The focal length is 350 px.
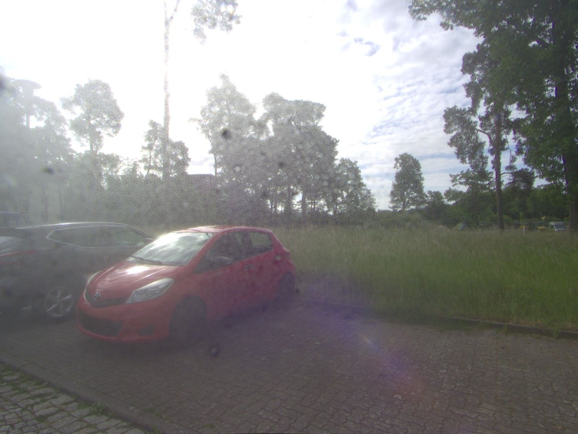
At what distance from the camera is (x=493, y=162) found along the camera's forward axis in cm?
4181

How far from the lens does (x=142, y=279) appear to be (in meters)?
4.27

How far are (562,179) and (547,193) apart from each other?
3.55 ft

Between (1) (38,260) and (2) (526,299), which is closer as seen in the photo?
(1) (38,260)

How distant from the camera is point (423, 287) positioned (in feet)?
21.6

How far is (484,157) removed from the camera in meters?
41.8

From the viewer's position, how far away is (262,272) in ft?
19.2

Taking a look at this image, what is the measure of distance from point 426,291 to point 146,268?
4.82 m

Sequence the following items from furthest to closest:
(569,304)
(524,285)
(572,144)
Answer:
(572,144)
(524,285)
(569,304)

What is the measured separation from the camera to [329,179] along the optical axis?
52.5 meters

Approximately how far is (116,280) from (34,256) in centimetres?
192

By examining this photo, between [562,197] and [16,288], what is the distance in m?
28.3

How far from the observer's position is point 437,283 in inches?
259

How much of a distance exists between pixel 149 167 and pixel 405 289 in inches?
2779

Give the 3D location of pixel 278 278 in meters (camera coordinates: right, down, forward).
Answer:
(-0.19, 1.05, 6.30)

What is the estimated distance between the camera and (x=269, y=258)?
611cm

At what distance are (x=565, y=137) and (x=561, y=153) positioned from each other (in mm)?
864

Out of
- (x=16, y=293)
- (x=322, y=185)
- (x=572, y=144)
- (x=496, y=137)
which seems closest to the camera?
(x=16, y=293)

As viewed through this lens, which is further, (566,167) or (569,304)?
(566,167)

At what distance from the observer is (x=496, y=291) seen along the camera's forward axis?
6.25m

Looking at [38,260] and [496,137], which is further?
[496,137]

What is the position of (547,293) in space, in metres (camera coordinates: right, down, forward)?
(4.09, 1.17, 5.90)

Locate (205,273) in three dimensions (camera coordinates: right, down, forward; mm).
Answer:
(-1150, 747, 4797)
